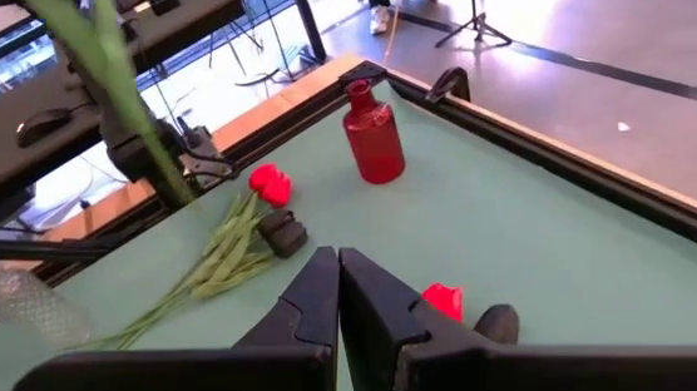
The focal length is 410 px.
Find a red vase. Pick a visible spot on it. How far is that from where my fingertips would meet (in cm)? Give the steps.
Where the fingertips would meet: at (344, 264), depth ≈ 10.9 cm
Red vase: at (370, 127), depth ≈ 45.9 cm
Forward = object depth - fingertip depth = 45.9 - 10.9 = 35.0 cm
Right of the fingertips ≈ 6.3 cm
Down from the fingertips ≈ -9.5 cm
Total distance = √(forward² + right² + down²) = √(35.0² + 6.3² + (-9.5)²) = 36.8 cm
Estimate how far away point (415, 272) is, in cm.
41.0
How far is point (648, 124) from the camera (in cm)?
152.9
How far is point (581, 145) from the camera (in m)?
1.563
